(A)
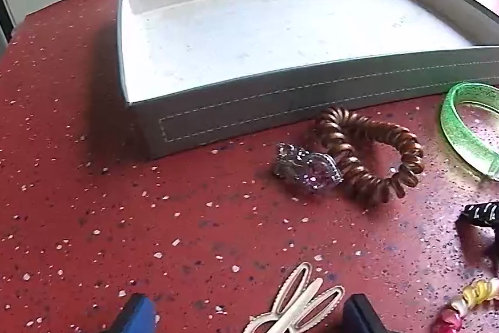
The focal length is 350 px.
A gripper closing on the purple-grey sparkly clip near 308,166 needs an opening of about 1.8 cm.
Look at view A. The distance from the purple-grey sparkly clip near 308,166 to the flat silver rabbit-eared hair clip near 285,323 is 6.7 cm.
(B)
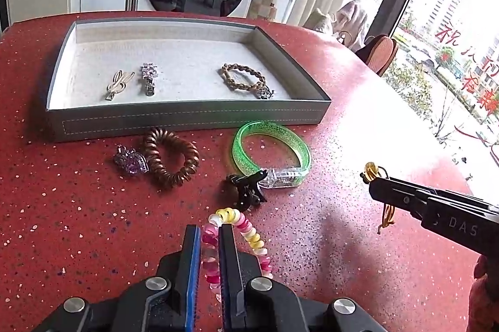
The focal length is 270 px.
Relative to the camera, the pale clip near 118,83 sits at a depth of 26.8 cm.
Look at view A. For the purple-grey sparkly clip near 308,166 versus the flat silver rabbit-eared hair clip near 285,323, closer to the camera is the flat silver rabbit-eared hair clip.
